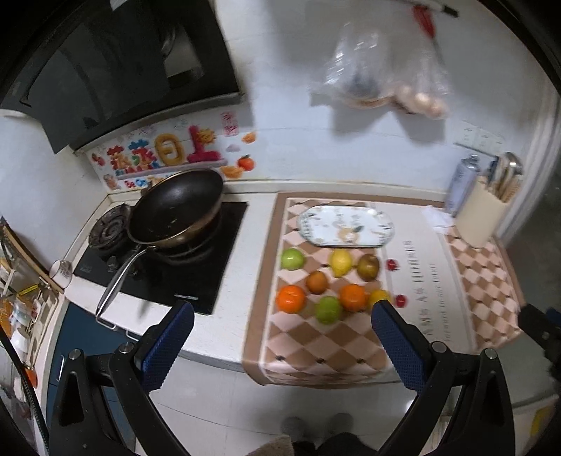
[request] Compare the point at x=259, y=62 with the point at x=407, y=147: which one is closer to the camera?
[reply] point at x=259, y=62
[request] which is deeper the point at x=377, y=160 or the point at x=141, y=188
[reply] point at x=141, y=188
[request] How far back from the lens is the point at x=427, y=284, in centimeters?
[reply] 45.1
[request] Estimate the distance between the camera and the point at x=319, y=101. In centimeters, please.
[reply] 48.5
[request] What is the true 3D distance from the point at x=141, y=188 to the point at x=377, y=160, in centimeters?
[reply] 94.8
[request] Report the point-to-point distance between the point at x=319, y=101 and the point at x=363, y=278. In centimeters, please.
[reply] 46.6
